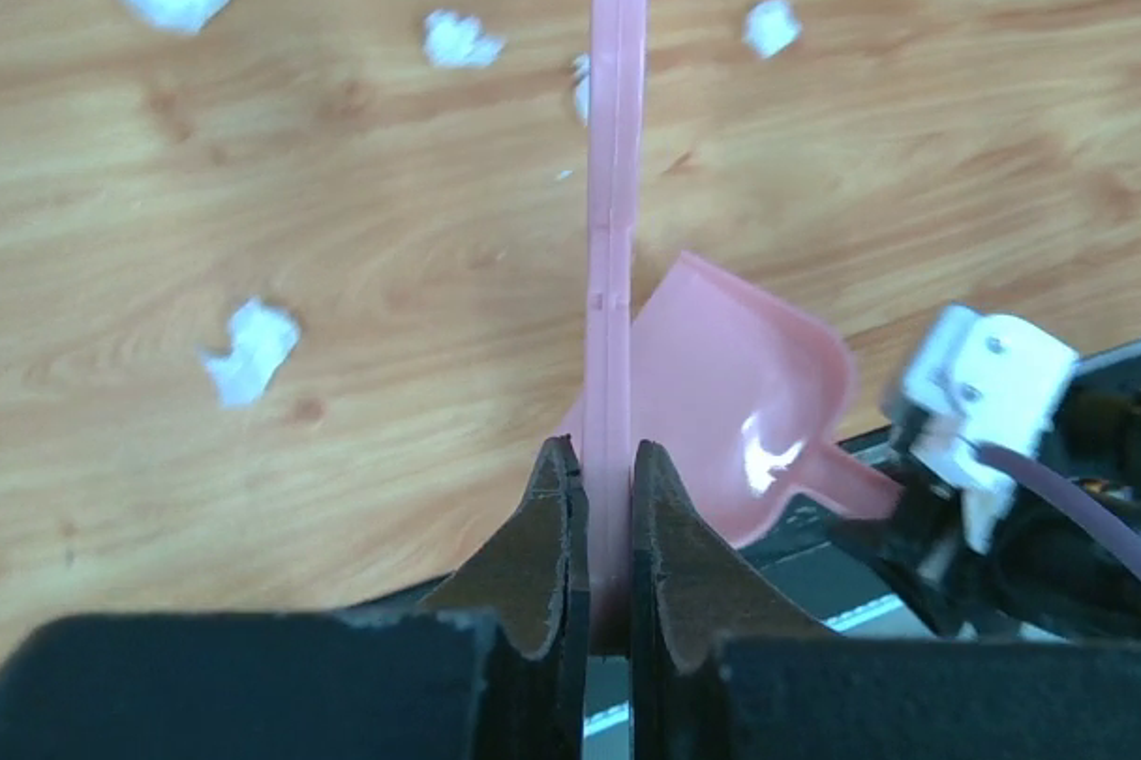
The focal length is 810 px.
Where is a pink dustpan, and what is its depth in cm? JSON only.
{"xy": [742, 364], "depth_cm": 40.4}
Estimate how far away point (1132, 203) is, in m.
0.617
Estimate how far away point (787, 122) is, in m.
0.521
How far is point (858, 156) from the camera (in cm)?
53.9
